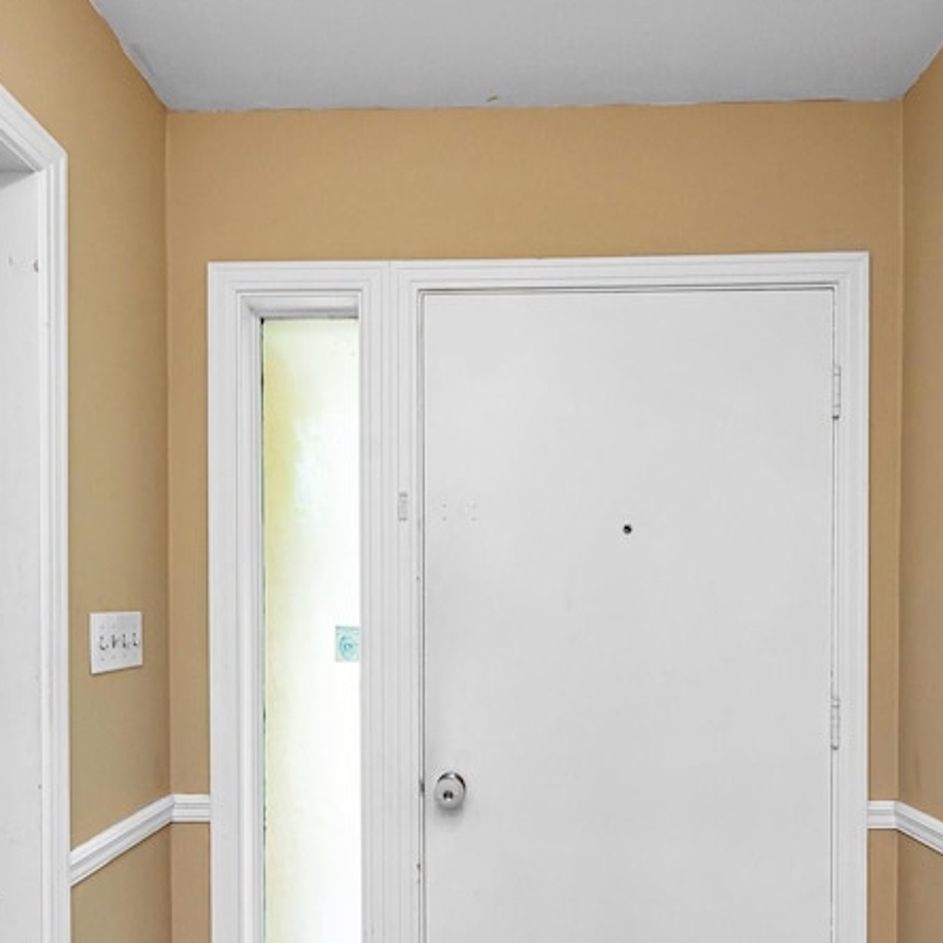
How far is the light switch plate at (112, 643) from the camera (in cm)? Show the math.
Endpoints: (114, 611), (114, 673)
Real span ≈ 12.1 cm
Span in pixels = 673 − 611 = 62 px
Focal length ≈ 1140 px
Distance from the camera = focal length × real span ÷ span in pixels = 1140 × 12.1 ÷ 62 = 222.5 cm
